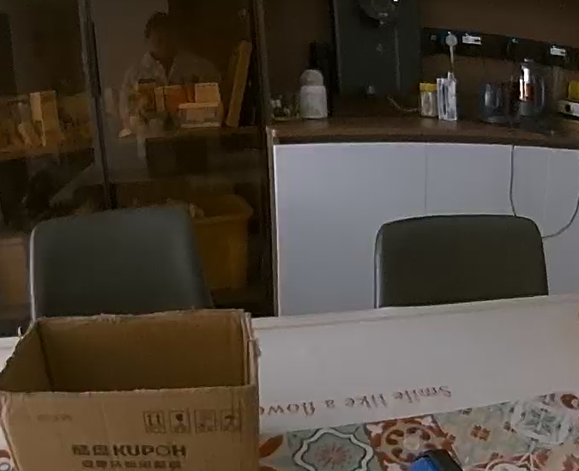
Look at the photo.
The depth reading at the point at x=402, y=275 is 3.0 feet.
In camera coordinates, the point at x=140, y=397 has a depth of 1.3 feet.
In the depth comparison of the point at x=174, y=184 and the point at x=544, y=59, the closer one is the point at x=174, y=184.
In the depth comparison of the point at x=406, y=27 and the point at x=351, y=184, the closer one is the point at x=351, y=184.
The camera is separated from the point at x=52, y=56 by 4.0 feet.
